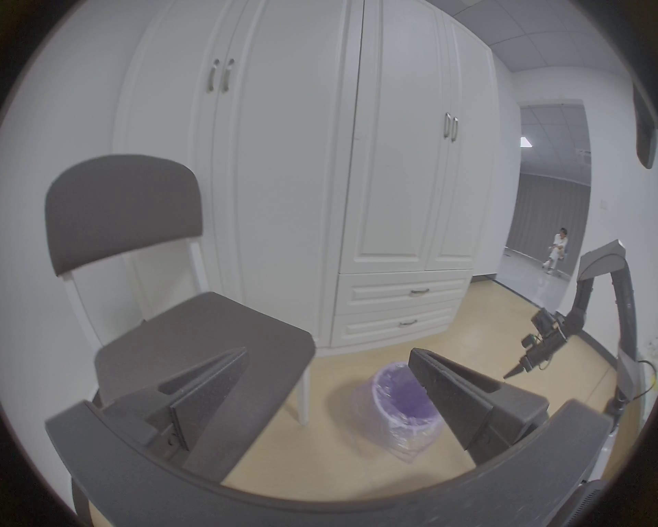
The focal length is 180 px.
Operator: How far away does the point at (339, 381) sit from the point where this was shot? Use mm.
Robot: 672 millimeters
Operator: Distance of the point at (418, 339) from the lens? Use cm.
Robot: 93 centimeters
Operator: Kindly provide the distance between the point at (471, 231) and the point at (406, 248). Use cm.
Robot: 41 centimeters
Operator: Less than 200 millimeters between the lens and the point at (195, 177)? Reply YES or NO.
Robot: NO
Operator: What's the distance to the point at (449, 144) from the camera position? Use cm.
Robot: 53 centimeters
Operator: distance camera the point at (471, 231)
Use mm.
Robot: 712 millimeters
